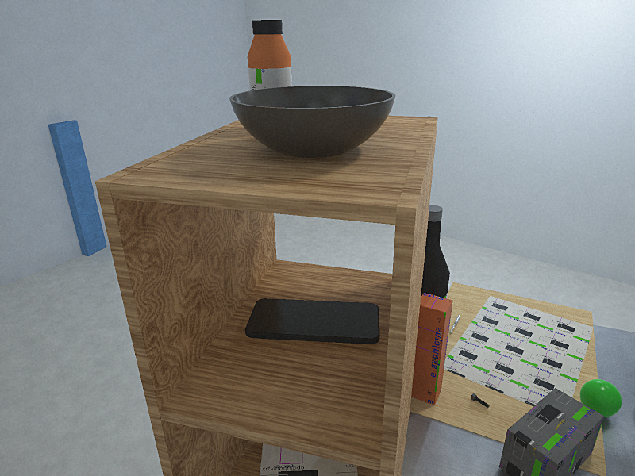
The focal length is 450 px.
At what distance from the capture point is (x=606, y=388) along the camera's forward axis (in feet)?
2.293

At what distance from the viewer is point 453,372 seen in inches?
32.12

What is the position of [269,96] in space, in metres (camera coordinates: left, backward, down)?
(0.048, -0.451, -0.141)

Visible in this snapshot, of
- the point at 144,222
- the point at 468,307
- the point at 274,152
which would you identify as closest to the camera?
the point at 144,222

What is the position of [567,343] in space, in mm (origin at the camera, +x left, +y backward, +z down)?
(-491, -886, 206)

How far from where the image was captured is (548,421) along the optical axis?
0.619 meters

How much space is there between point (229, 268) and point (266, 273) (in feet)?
0.411

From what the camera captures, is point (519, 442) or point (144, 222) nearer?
point (144, 222)

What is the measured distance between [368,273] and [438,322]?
0.431 feet

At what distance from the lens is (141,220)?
0.377 metres

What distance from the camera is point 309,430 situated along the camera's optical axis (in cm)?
40.8

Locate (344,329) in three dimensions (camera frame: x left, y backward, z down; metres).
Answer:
(-0.031, -0.529, 0.107)

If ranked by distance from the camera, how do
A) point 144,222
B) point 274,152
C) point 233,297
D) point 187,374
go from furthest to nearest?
point 233,297, point 187,374, point 274,152, point 144,222

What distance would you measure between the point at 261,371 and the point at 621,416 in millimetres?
614

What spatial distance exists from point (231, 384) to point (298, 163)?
0.786ft

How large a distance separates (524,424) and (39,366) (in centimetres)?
236.6

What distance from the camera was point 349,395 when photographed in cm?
44.6

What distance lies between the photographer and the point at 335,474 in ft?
1.909

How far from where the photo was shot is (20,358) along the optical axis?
2.302 metres

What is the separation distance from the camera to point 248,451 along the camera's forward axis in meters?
0.657

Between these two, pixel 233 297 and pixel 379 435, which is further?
pixel 233 297

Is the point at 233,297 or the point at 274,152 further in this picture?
the point at 233,297

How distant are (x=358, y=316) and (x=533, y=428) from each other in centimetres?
29.5
